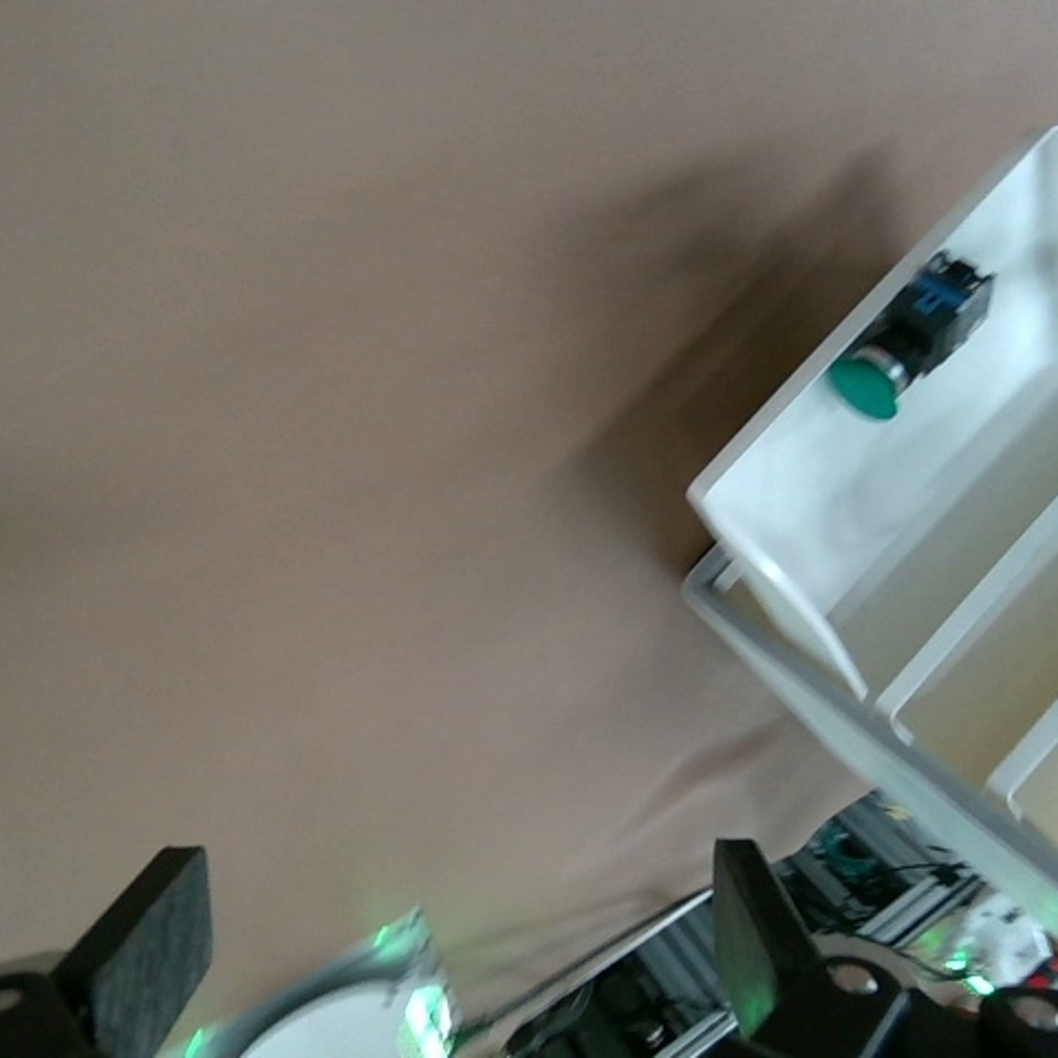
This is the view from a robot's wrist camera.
- Is the green-capped button more than 0.07 meters in width? Write 1 for yes and 0 for no.
- 0
